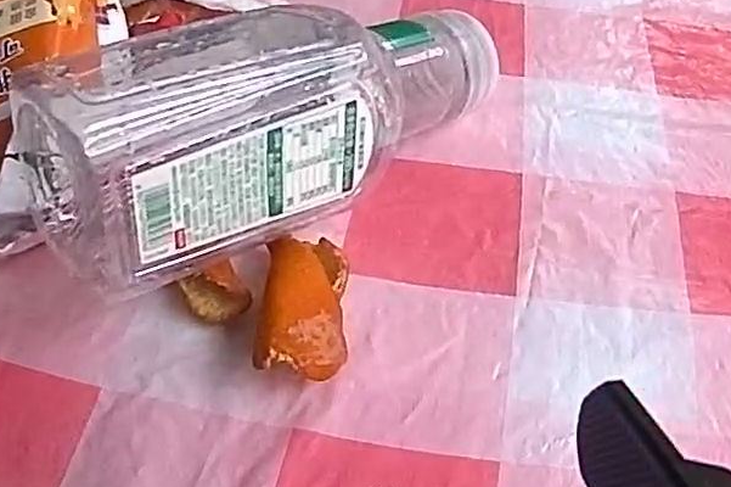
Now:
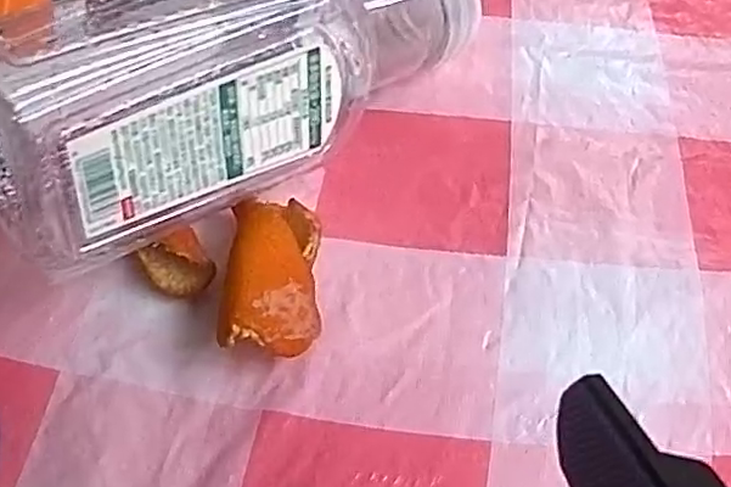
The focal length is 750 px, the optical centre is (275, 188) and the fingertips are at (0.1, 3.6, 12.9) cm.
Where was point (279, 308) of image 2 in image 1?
[311, 335]
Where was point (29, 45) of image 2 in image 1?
[95, 85]
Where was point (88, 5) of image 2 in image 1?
[137, 49]
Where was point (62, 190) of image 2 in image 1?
[123, 220]
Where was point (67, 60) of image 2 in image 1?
[134, 101]
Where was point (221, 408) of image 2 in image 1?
[254, 425]
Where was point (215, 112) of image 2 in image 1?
[263, 155]
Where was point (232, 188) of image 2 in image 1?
[271, 225]
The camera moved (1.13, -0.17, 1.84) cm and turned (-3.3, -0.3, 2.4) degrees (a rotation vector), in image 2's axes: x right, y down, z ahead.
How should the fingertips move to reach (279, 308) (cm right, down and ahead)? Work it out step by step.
Match in image 1: (311, 335)
Lens distortion: small
With the camera's turn undone = (311, 335) rotated by (3.3, 0.3, -2.4) degrees = (320, 289)
Parallax in x = 320 - 279 = 41 px
Pixels from centre = 320 - 275 = 45 px
Depth = (focal length * move right - pixels from centre * move ahead) / parallax = (750 * 1.13 - 45 * 1.84) / 41 = (847.5 - 82.8) / 41 = 764.7 / 41 = 18.7 cm
Right of the camera = (x - centre x) * depth / focal length = (279 - 275) * 18.7 / 750 = 0.1 cm
Down from the camera = (y - centre y) * depth / focal length = (308 - 188) * 18.7 / 750 = 3.0 cm
From the fingertips = (right, down, depth) - fingertips = (0.1, 3.0, 18.7) - (0.1, 3.6, 12.9) = (0.0, -0.6, 5.8) cm
Between the fingers? no
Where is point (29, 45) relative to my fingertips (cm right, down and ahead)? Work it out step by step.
Match in image 1: (95, 85)
Lens distortion: too large to triangulate
Depth by eye: about 16.5 cm
Right of the camera: about -5.7 cm
Down from the camera: about -3.3 cm
From the fingertips = (right, down, depth) - fingertips = (-5.7, -3.3, 16.5) - (0.1, 3.6, 12.9) = (-5.8, -6.9, 3.6) cm
Between the fingers? no
